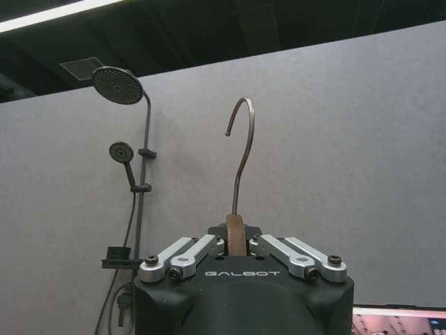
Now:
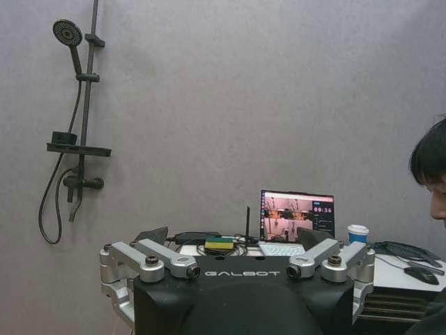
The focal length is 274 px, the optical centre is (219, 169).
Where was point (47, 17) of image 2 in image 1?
[110, 141]
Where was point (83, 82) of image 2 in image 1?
[137, 194]
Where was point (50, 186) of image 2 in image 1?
[106, 305]
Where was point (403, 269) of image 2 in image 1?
out of view
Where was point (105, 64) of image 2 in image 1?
[157, 173]
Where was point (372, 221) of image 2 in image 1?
out of view
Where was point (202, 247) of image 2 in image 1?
out of view
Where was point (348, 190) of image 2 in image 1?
out of view
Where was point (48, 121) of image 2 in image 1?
[107, 235]
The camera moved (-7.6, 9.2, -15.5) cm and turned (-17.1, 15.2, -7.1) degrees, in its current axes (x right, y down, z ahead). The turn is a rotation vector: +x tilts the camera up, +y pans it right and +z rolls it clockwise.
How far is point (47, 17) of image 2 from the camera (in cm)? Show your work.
Match in image 1: (110, 141)
Lens distortion: small
Without the rotation = (110, 141) rotated by (17.1, -15.2, 7.1) degrees = (8, 17)
Parallax in x = 8 - 47 = -39 px
Pixels from centre = 8 - 219 = -211 px
Depth = (focal length · move right - pixels from centre · move ahead) / parallax = (274 · (-7.6) - (-211) · (-15.5)) / (-39) = (-2082.4 - 3270.5) / (-39) = -5352.9 / (-39) = 137.3 cm
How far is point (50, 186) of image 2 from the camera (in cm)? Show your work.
Match in image 1: (106, 305)
Lens distortion: small
Without the rotation = (106, 305) rotated by (17.1, -15.2, 7.1) degrees = (12, 207)
Parallax in x = 12 - 50 = -38 px
Pixels from centre = 12 - 219 = -207 px
Depth = (focal length · move right - pixels from centre · move ahead) / parallax = (274 · (-7.6) - (-207) · (-15.5)) / (-38) = (-2082.4 - 3208.5) / (-38) = -5290.9 / (-38) = 139.2 cm
